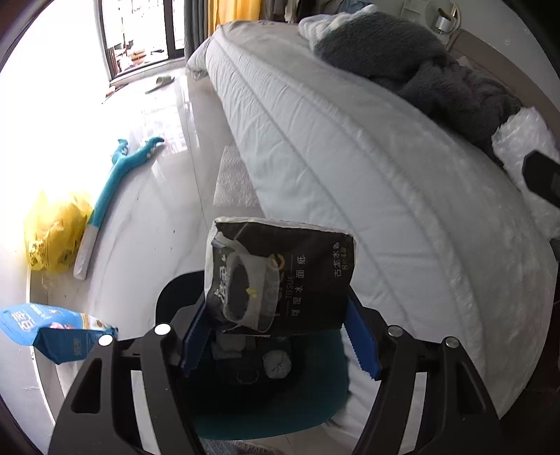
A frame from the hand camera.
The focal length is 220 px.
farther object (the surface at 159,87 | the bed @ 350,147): the surface at 159,87
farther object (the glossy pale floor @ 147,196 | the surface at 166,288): the glossy pale floor @ 147,196
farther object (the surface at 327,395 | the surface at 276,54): the surface at 276,54
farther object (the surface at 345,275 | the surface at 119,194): the surface at 119,194
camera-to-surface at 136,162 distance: 26.7 in
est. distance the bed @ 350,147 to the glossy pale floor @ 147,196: 27.0 in
